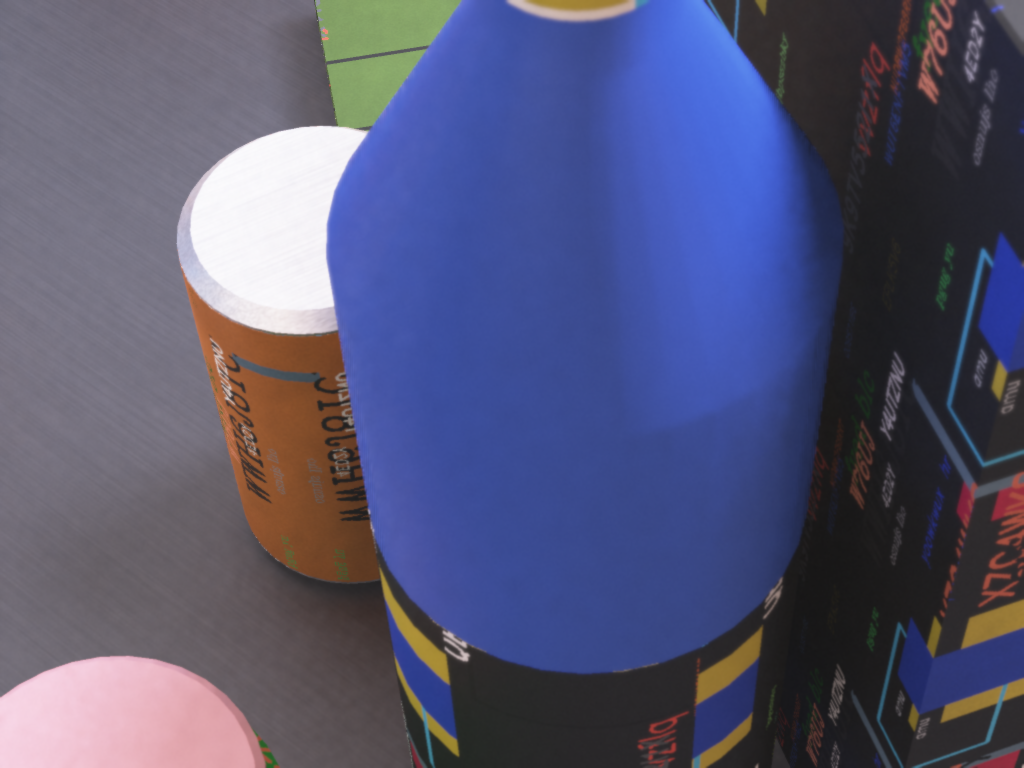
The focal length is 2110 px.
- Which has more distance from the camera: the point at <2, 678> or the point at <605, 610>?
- The point at <2, 678>
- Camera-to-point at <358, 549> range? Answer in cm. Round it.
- Around 57 centimetres
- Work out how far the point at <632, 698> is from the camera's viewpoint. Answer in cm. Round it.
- Around 41 centimetres
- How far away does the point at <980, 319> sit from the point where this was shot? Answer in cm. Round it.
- Around 34 centimetres
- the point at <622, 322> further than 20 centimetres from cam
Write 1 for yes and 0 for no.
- 1
